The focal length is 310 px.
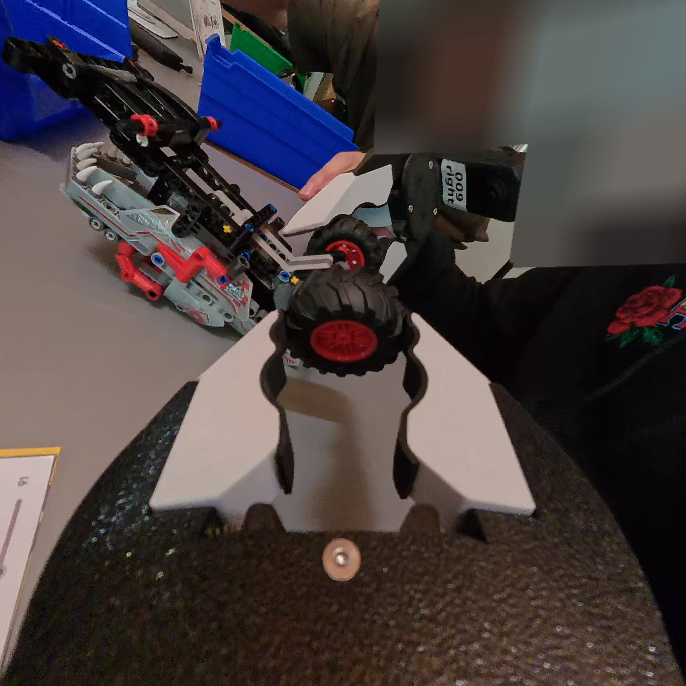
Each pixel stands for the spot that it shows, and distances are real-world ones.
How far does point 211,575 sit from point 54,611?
0.080ft

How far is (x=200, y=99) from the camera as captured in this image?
41.4 centimetres

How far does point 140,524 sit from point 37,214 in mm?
242

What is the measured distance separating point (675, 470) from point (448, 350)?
19.1 centimetres

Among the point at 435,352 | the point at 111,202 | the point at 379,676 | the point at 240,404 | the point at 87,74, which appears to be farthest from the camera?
the point at 111,202

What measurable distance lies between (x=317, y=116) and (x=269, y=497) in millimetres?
725

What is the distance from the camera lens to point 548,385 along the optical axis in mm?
294

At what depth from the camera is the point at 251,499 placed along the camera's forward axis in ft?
0.218

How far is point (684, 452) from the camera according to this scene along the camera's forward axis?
0.175 m

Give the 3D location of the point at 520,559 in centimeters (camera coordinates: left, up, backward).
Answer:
(-3.1, -3.8, -5.3)

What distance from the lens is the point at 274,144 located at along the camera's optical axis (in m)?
0.468

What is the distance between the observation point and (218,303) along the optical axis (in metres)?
0.191

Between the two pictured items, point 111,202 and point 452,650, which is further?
point 111,202

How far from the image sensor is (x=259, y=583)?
0.153 ft

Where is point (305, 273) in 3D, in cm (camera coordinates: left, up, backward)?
(2.4, 4.4, -19.4)

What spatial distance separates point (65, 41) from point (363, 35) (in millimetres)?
576

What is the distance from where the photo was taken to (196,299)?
7.41 inches

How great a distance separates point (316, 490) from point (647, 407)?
0.217 meters

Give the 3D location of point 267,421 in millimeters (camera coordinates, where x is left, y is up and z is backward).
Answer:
(20, -20, -80)

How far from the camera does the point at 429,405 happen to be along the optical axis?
0.085 m

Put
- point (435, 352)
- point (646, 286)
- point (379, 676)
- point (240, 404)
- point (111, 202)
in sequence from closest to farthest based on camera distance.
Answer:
point (379, 676) → point (240, 404) → point (435, 352) → point (111, 202) → point (646, 286)

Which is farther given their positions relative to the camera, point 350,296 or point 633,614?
point 350,296

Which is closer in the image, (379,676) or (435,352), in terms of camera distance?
(379,676)
